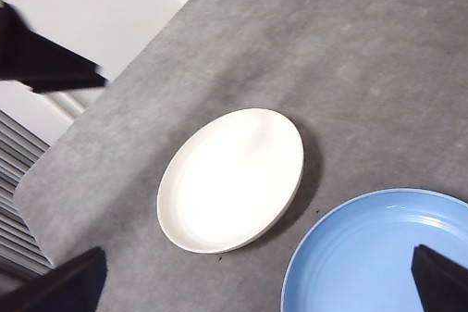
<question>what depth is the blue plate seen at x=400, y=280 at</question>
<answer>360mm</answer>
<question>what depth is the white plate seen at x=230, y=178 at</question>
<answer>522mm</answer>
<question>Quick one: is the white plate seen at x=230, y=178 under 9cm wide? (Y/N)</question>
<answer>N</answer>
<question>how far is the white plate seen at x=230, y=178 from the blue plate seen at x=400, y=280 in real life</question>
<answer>239mm</answer>
